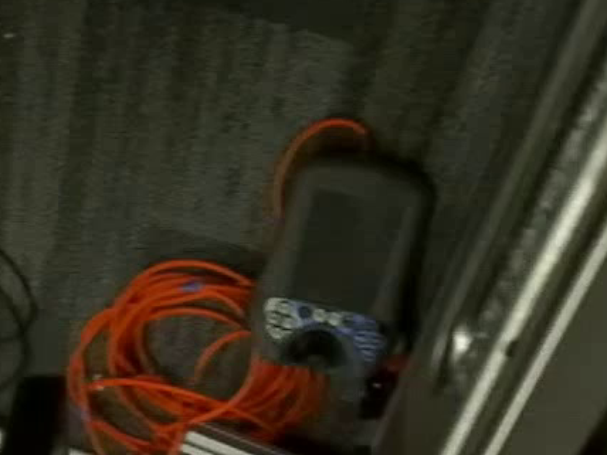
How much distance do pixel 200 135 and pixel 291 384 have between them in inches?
14.40

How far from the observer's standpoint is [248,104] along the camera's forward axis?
1212 mm

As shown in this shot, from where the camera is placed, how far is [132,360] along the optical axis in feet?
4.62

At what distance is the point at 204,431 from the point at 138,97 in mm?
445

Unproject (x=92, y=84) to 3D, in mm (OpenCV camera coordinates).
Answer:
(-249, -169, 1211)

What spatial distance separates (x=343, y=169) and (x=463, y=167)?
0.14 metres

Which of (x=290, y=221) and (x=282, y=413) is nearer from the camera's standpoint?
(x=290, y=221)

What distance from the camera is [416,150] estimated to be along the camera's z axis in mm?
1231

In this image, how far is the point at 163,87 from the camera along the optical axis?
3.960 ft

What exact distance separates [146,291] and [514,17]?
1.836 ft

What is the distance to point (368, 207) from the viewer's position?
3.956 feet

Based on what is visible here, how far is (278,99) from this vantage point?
3.960 feet

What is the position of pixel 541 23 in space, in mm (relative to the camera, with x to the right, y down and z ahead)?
(240, -210, 1133)

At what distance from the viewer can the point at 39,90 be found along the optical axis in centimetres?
122.1

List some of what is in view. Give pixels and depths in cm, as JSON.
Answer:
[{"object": "floor", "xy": [119, 37], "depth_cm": 117.5}]

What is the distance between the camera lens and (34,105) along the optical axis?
1.23 m
